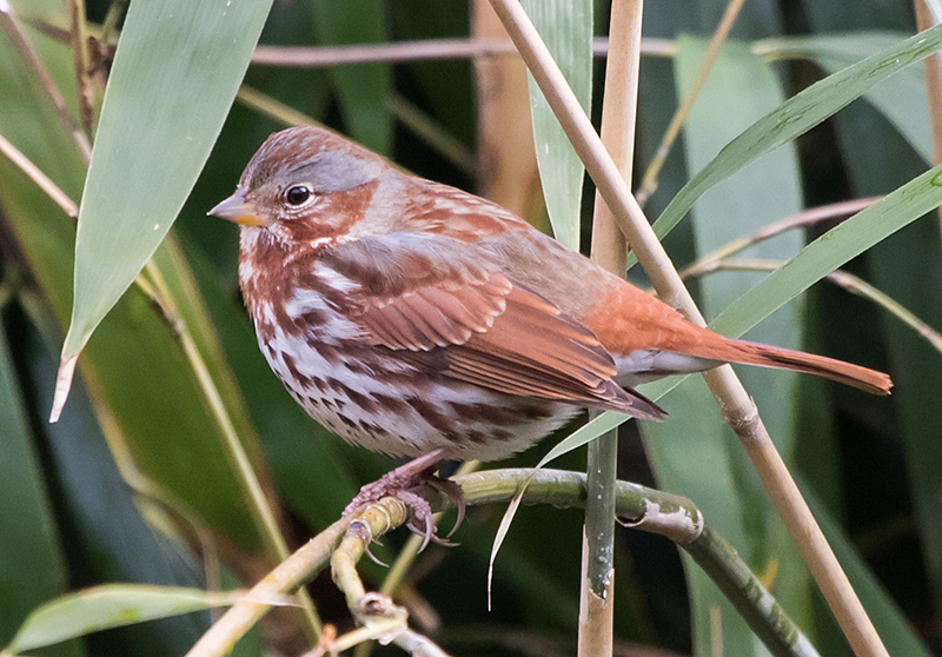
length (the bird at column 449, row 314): 16.8 cm
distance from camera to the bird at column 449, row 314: 33.5 cm
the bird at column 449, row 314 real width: 7.3 cm
